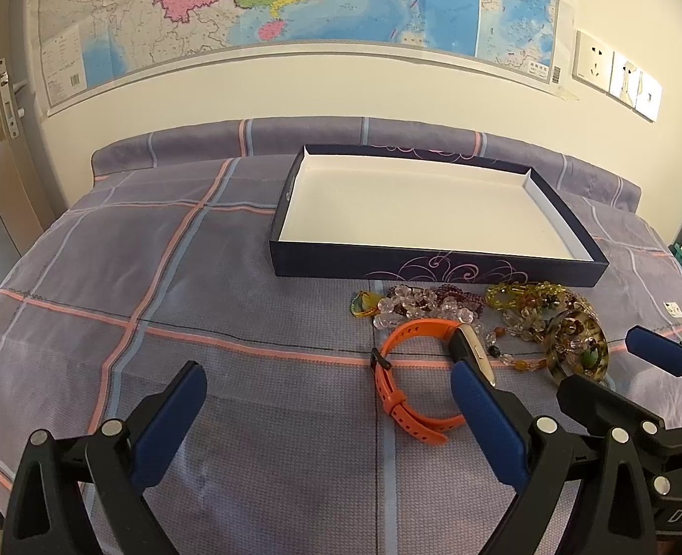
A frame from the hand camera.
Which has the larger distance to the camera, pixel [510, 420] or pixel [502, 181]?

pixel [502, 181]

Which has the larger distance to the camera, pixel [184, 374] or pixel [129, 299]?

pixel [129, 299]

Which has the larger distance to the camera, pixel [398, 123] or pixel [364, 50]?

pixel [398, 123]

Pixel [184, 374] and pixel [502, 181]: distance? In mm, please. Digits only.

393

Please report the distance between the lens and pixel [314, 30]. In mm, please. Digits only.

302

